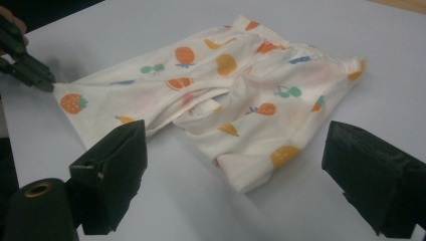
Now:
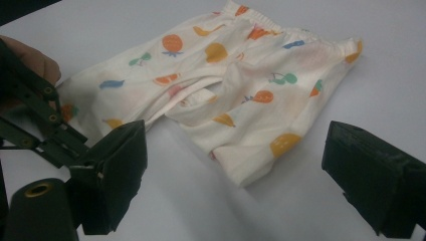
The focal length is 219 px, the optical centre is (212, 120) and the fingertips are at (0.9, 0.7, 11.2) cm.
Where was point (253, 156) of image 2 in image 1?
[254, 165]
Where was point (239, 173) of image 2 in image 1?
[241, 180]
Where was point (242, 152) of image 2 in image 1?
[244, 161]
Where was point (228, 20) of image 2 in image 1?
[239, 34]
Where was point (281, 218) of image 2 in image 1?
[281, 222]
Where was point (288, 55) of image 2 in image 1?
[294, 70]
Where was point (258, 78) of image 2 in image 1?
[264, 91]
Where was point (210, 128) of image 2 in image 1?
[215, 136]
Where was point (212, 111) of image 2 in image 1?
[217, 121]
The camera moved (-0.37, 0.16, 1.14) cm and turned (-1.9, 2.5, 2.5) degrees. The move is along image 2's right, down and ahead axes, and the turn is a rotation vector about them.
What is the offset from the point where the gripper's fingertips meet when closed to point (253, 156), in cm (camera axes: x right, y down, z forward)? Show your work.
In image 1: (254, 165)
Lens distortion: small
Without the rotation = (254, 165) rotated by (1.9, -2.5, -2.5) degrees = (246, 156)
Disparity in x = 246 - 253 = -7 px, too small to triangulate
Depth ≈ 16.5 cm
Right of the camera = (x - centre x) * depth / focal length = (253 - 212) * 16.5 / 219 = 3.1 cm
Down from the camera = (y - centre y) * depth / focal length = (156 - 120) * 16.5 / 219 = 2.7 cm
From the fingertips = (right, down, depth) - fingertips = (3.1, 2.7, 16.5) - (0.9, 0.7, 11.2) = (2.2, 2.0, 5.3) cm
Between the fingers? no
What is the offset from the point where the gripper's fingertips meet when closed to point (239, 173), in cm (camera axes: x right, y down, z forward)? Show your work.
In image 1: (241, 180)
Lens distortion: small
Without the rotation = (241, 180) rotated by (1.9, -2.5, -2.5) degrees = (234, 171)
Disparity in x = 234 - 239 = -5 px, too small to triangulate
Depth ≈ 15.9 cm
Right of the camera = (x - centre x) * depth / focal length = (239 - 212) * 15.9 / 219 = 2.0 cm
Down from the camera = (y - centre y) * depth / focal length = (173 - 120) * 15.9 / 219 = 3.8 cm
From the fingertips = (right, down, depth) - fingertips = (2.0, 3.8, 15.9) - (0.9, 0.7, 11.2) = (1.1, 3.1, 4.7) cm
Between the fingers? no
